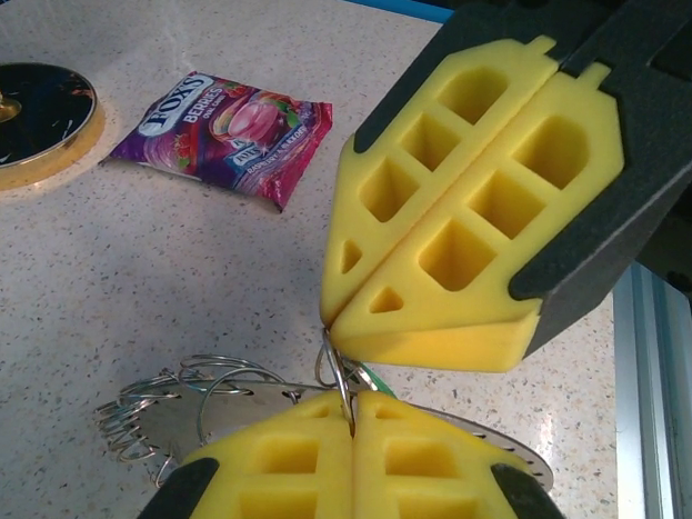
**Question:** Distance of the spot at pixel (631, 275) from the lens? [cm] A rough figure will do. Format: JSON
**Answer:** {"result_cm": 33}

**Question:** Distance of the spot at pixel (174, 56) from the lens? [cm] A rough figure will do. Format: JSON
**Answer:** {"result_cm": 47}

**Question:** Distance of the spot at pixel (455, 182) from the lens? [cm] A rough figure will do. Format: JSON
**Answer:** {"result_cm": 8}

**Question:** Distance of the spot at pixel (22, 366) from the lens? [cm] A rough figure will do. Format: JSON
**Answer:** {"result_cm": 26}

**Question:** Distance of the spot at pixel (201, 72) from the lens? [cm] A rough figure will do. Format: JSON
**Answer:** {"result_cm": 41}

